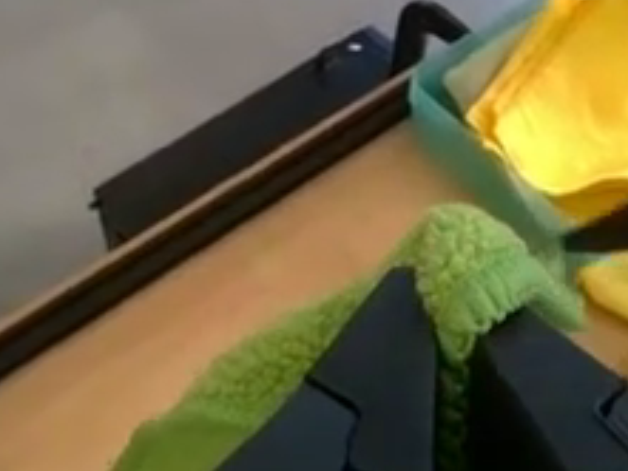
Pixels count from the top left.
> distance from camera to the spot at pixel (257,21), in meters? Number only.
1.911
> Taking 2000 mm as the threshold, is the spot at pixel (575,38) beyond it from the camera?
No
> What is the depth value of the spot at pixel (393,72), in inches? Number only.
29.9
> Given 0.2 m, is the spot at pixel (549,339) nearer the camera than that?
Yes
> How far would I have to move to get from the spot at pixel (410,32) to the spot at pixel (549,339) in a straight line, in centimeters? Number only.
68.2
